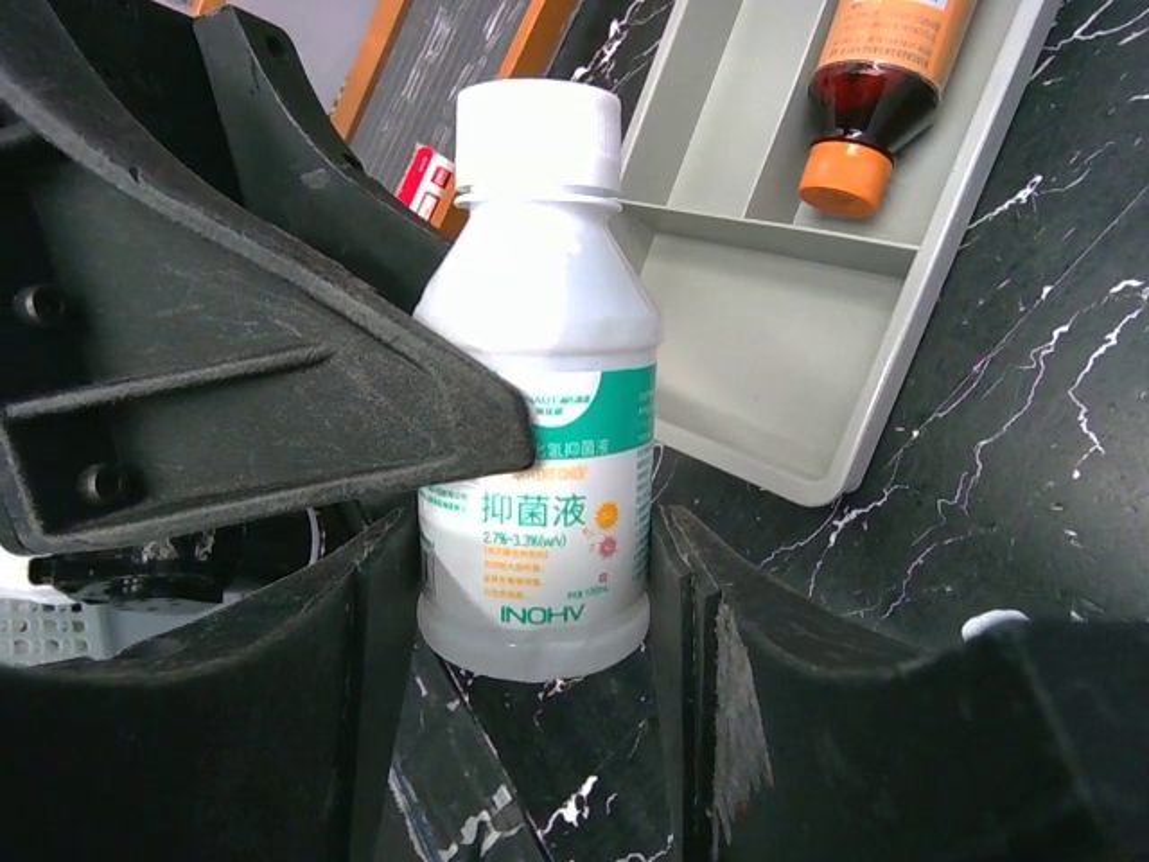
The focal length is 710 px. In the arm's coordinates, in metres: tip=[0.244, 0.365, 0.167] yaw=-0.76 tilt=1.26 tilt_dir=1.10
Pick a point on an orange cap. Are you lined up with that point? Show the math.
Orange cap: at (844, 184)
Going straight down, the gripper lands at: (537, 517)
Error right in the image ≈ 0.039 m
Error up in the image ≈ 0.121 m
Image right, in the arm's axes = (cos(yaw), sin(yaw)) = (cos(-0.76), sin(-0.76)) = (0.725, -0.689)
Image up, in the arm's axes = (-sin(yaw), cos(yaw)) = (0.689, 0.725)
Move = error right × image right + error up × image up = 0.039 × (0.725, -0.689) + 0.121 × (0.689, 0.725) = (0.112, 0.061) m
Goal = tip + move = (0.244, 0.365) + (0.112, 0.061) = (0.356, 0.426) m
Length of the move = √(0.112² + 0.061²) = 0.128 m
Lined up (within 0.02 m)? 0.128 ≥ 0.02, so no
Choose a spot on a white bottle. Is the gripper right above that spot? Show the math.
White bottle: at (535, 552)
Going straight down, the gripper lands at: (537, 517)
Error right in the image ≈ 0.021 m
Error up in the image ≈ -0.010 m
Image right, in the arm's axes = (cos(yaw), sin(yaw)) = (cos(-0.76), sin(-0.76)) = (0.725, -0.689)
Image up, in the arm's axes = (-sin(yaw), cos(yaw)) = (0.689, 0.725)
Move = error right × image right + error up × image up = 0.021 × (0.725, -0.689) + (-0.010) × (0.689, 0.725) = (0.008, -0.022) m
Goal = tip + move = (0.244, 0.365) + (0.008, -0.022) = (0.252, 0.343) m
Length of the move = √(0.008² + (-0.022)²) = 0.023 m
Lined up (within 0.02 m)? 0.023 ≥ 0.02, so no
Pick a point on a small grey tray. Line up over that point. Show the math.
Small grey tray: at (796, 309)
Going straight down, the gripper lands at: (537, 517)
Error right in the image ≈ 0.005 m
Error up in the image ≈ 0.097 m
Image right, in the arm's axes = (cos(yaw), sin(yaw)) = (cos(-0.76), sin(-0.76)) = (0.725, -0.689)
Image up, in the arm's axes = (-sin(yaw), cos(yaw)) = (0.689, 0.725)
Move = error right × image right + error up × image up = 0.005 × (0.725, -0.689) + 0.097 × (0.689, 0.725) = (0.070, 0.067) m
Goal = tip + move = (0.244, 0.365) + (0.070, 0.067) = (0.314, 0.432) m
Length of the move = √(0.070² + 0.067²) = 0.097 m
Lined up to begin with (within 0.02 m)? 0.097 ≥ 0.02, so no
